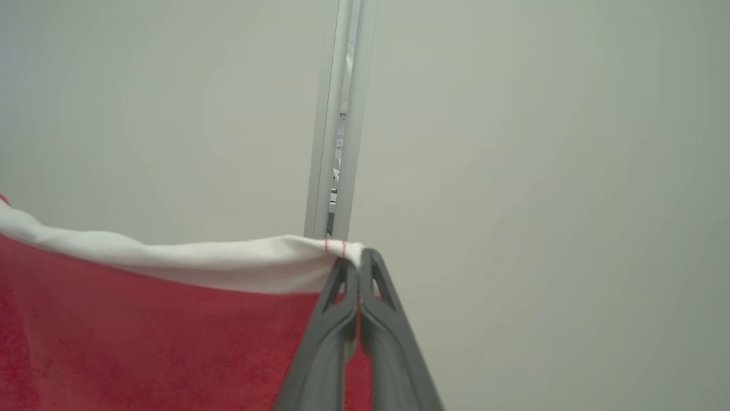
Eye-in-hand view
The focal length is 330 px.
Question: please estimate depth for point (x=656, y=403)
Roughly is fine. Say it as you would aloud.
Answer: Forty-two centimetres.

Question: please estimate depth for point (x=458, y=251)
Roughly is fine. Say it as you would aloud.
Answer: Fifty-one centimetres.

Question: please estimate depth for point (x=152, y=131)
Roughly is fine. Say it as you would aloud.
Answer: Fifty-nine centimetres.

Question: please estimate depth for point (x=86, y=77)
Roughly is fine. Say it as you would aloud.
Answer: Sixty centimetres.

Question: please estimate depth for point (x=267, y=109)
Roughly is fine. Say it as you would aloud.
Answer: Fifty-five centimetres.

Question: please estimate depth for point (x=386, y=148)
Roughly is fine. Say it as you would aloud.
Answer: Fifty-five centimetres.

